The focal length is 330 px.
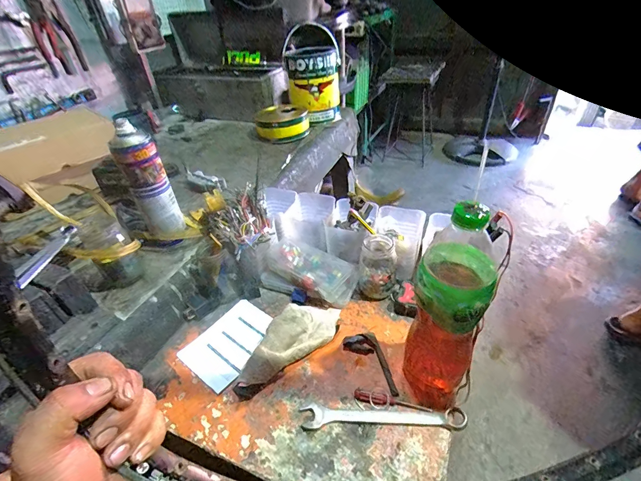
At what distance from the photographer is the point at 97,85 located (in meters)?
1.002

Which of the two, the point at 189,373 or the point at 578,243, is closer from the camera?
the point at 189,373

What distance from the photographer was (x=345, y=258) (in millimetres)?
627

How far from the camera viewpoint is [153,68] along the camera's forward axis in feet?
3.696

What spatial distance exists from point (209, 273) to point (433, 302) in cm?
37.8

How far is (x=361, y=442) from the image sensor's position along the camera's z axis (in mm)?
406

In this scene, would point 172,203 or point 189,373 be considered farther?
point 172,203

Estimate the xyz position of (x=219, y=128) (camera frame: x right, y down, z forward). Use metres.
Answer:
(-0.331, -0.368, 1.087)

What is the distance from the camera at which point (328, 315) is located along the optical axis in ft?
1.846

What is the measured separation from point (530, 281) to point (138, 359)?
49.85 inches

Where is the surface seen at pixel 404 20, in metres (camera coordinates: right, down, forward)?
(0.482, -1.252, 1.889)

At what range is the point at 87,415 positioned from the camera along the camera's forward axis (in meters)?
0.225

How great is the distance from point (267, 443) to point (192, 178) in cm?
60.4

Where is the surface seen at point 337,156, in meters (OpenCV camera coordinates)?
(0.055, -0.280, 1.098)

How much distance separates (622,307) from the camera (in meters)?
1.096

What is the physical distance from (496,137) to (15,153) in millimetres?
2279

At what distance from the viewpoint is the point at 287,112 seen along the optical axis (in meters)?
1.041

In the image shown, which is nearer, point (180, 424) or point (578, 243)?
point (180, 424)

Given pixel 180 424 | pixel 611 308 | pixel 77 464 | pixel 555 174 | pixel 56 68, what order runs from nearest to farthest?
1. pixel 77 464
2. pixel 180 424
3. pixel 56 68
4. pixel 611 308
5. pixel 555 174

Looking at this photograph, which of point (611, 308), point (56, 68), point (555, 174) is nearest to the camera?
point (56, 68)

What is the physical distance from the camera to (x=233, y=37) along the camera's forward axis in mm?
1180

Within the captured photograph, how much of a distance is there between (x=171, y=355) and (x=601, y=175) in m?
2.206

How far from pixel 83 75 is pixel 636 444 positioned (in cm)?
131.7
